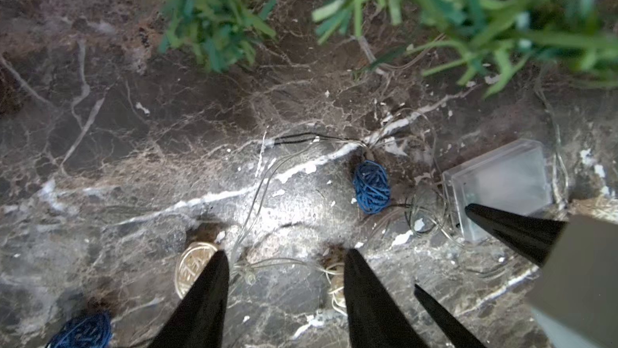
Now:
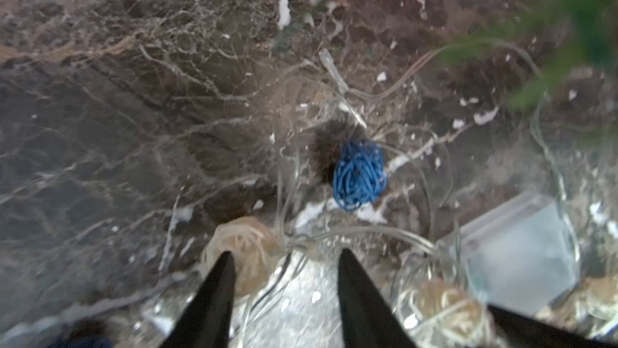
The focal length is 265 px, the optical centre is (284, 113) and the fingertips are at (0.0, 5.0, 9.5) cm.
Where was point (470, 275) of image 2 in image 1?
[465, 194]
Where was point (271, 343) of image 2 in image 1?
[323, 225]
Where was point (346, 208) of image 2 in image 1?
[377, 144]
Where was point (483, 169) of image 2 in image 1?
[488, 119]
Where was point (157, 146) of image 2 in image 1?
[251, 99]
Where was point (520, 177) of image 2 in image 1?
[519, 126]
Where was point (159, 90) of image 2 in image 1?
[251, 61]
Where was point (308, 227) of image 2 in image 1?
[349, 155]
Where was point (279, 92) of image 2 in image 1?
[332, 61]
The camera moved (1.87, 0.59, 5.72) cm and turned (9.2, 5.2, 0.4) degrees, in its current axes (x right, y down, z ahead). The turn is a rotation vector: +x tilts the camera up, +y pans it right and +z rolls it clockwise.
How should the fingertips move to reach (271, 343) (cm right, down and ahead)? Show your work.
Same point in image 1: (323, 225)
Lens distortion: small
With the camera's turn undone = (323, 225) rotated by (-9.2, -5.2, -0.4) degrees = (302, 278)
Parallax in y = 278 - 343 = -65 px
Pixels from centre = 278 - 113 = 165 px
Depth = (focal length × move down - pixels from centre × move ahead) / parallax = (265 × 0.59 - 165 × 5.72) / (-65) = (156.35 - 943.8) / (-65) = -787.45 / (-65) = 12.1 cm
Right of the camera ≈ -0.6 cm
Down from the camera ≈ 9.8 cm
Offset = (right, down, depth) - fingertips = (-0.6, 9.8, 12.1) - (0.0, 5.0, 9.5) = (-0.6, 4.8, 2.6) cm
Is that point where the fingertips would close? no
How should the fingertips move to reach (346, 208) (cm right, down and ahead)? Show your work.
Same point in image 1: (377, 144)
Lens distortion: small, but non-square pixels can throw off triangulation
Depth ≈ 12.9 cm
Right of the camera ≈ 3.0 cm
Down from the camera ≈ 4.3 cm
Offset = (right, down, depth) - fingertips = (3.0, 4.3, 12.9) - (0.0, 5.0, 9.5) = (3.0, -0.7, 3.4) cm
Is that point where the fingertips would close? no
